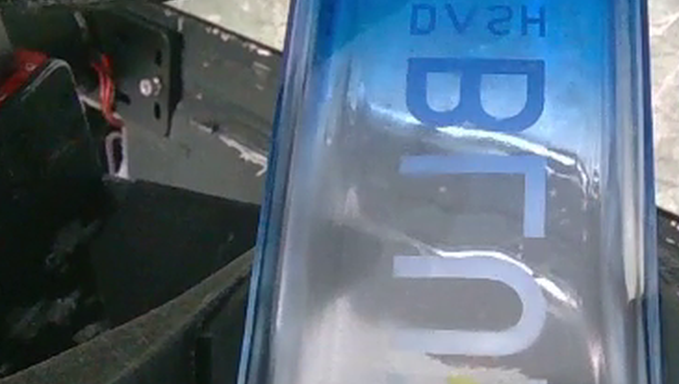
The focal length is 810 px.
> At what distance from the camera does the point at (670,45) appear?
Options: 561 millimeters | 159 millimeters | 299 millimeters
299 millimeters
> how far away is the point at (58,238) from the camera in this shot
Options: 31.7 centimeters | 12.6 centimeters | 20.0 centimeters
20.0 centimeters
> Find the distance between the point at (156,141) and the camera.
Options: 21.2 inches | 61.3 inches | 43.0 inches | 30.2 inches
21.2 inches
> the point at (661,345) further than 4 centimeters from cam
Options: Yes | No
Yes
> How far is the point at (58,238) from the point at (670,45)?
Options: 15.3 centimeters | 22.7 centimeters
22.7 centimeters
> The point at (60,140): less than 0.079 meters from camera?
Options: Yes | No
No
